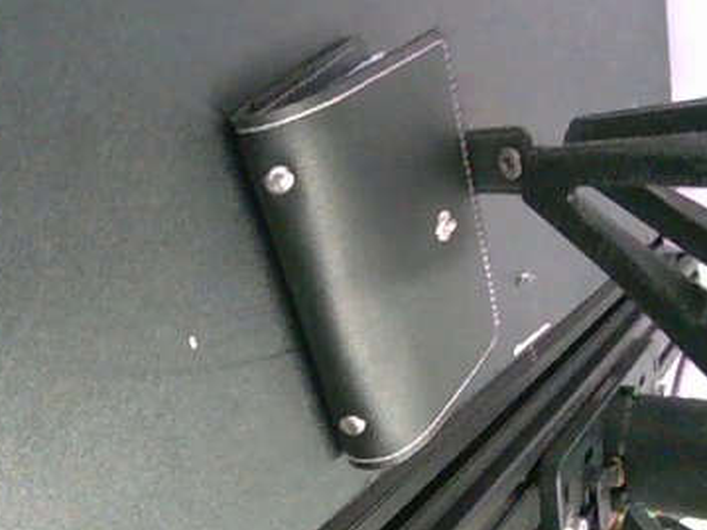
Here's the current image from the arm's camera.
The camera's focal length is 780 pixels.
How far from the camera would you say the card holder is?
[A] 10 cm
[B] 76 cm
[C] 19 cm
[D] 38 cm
C
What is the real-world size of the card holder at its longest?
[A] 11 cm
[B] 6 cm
A
